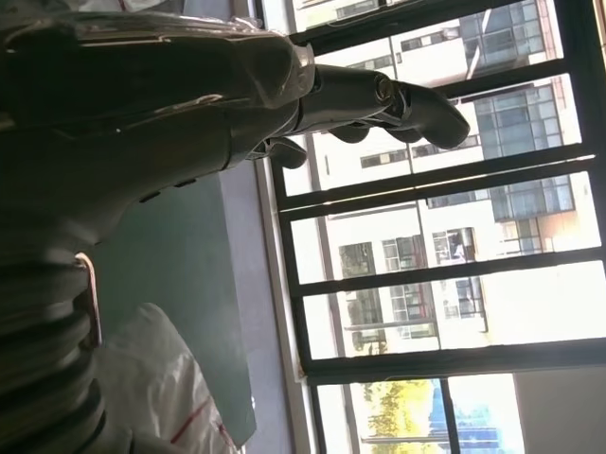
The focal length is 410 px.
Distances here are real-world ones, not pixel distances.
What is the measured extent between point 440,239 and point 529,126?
933 mm

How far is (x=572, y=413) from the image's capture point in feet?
7.872

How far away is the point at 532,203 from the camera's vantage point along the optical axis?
102.95 inches

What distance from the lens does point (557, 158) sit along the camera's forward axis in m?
2.539

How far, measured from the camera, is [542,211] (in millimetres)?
2588

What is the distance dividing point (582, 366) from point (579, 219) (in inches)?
35.29

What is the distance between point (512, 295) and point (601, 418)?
839mm

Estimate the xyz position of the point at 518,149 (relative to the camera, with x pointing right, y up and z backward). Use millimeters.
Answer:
(1414, 507, -2645)

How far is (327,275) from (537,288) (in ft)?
4.791

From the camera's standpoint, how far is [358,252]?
122.24 inches

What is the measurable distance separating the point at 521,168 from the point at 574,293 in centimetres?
85.4

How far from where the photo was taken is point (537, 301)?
8.493 feet

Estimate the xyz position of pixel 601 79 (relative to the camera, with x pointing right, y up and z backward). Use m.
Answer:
(1.830, 0.903, -2.445)

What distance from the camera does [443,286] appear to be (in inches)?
111.83

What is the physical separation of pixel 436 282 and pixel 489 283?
1.116 ft

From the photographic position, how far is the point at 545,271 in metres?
2.575

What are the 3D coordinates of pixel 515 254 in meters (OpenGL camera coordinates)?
(1.399, -0.184, -2.648)

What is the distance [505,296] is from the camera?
2670 millimetres
